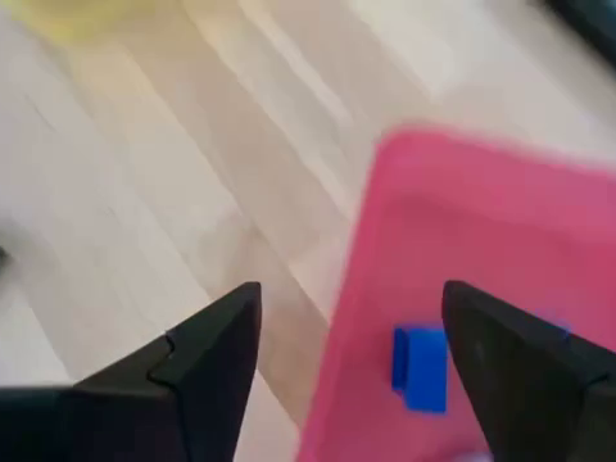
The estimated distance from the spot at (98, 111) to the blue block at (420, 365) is 0.257 m.
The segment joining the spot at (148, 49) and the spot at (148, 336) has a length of 0.194 m.
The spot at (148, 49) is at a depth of 0.290 m.
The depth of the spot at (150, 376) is 0.061 m.
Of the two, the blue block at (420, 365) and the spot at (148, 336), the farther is the spot at (148, 336).
